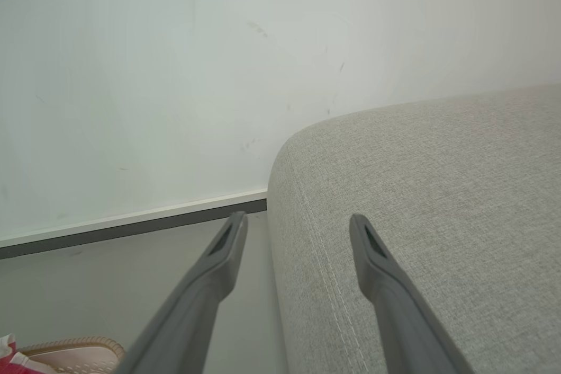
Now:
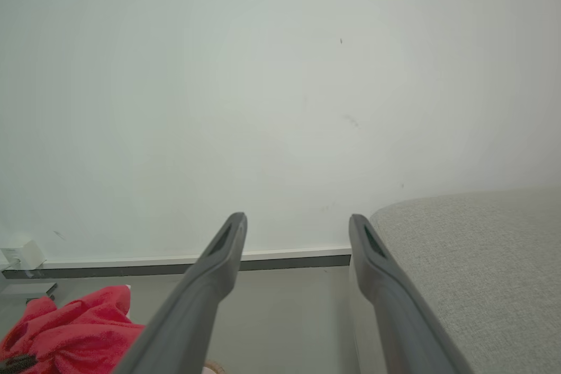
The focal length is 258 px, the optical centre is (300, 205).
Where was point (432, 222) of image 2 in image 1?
[349, 136]
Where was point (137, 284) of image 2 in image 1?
[30, 266]
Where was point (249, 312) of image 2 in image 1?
[169, 274]
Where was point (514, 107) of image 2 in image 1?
[442, 11]
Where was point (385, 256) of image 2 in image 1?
on the gripper
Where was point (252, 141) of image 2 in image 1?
[130, 60]
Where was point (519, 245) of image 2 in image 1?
[447, 147]
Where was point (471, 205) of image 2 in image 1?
[395, 113]
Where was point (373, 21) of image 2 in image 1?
out of view
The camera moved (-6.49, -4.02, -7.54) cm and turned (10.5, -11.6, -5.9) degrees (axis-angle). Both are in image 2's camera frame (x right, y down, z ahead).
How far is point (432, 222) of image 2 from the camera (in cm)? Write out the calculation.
Same point in image 1: (349, 136)
Lens distortion: small
Corrected for the turn = (349, 136) rotated by (-10.5, 11.6, 5.9) degrees = (408, 190)
Shift in y = 190 - 222 = -32 px
Pixels from centre = 190 - 205 = -15 px
Depth = (focal length × move down - pixels from centre × move ahead) / shift = (258 × (-4.02) - (-15) × (-7.54)) / (-32) = (-1037.16 - 113.1) / (-32) = -1150.26 / (-32) = 35.9 cm
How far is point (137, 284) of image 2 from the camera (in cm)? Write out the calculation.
Same point in image 1: (30, 266)
Lens distortion: too large to triangulate
Depth ≈ 80.6 cm
